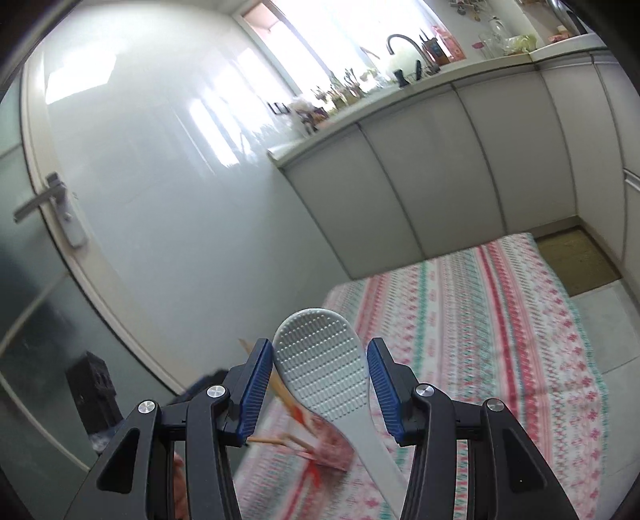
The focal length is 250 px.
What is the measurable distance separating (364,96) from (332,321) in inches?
61.53

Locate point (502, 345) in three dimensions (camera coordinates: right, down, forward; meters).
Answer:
(0.298, 0.105, 0.317)

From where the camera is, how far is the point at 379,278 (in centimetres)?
69.0

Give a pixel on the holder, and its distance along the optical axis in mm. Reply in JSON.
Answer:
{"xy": [332, 448], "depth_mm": 276}

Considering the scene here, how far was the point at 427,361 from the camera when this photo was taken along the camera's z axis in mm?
392

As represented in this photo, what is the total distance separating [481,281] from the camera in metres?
0.45

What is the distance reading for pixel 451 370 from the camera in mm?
347

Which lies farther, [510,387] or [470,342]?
[470,342]

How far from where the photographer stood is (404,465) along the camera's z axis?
256 mm

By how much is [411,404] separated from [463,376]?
0.34 metres

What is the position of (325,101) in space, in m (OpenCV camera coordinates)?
(0.024, -1.130, 1.249)

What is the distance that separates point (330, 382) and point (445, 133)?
3.109ft

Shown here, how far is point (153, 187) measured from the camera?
54.7 cm

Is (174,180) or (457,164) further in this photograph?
(457,164)

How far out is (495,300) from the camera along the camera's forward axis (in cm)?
39.2

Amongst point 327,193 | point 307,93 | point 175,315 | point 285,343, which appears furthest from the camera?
point 307,93

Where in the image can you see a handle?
(61, 201)

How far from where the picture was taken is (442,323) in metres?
0.44

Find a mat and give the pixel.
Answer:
[576, 260]

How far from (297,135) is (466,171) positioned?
0.92 meters
